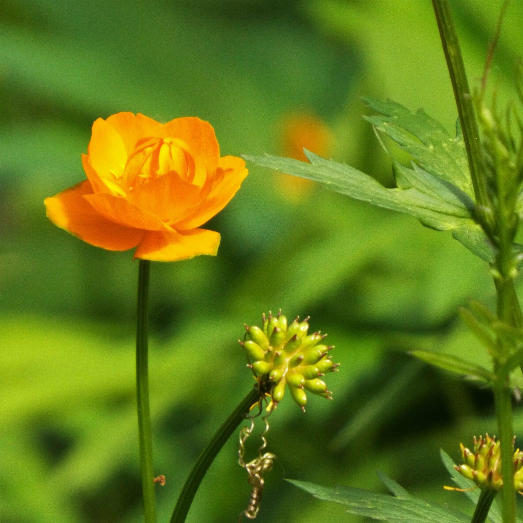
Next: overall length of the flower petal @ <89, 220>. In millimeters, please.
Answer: Somewhere around 20 mm.
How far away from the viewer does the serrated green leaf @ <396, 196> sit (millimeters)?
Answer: Roughly 234 mm from the viewpoint.
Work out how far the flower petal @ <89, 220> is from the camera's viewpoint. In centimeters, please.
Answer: Around 22.2 cm.
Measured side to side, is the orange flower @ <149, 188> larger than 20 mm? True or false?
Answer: true
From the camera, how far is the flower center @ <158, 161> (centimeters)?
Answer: 22.3 cm.
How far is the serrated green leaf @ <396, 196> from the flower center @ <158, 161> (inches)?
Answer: roughly 2.0 in
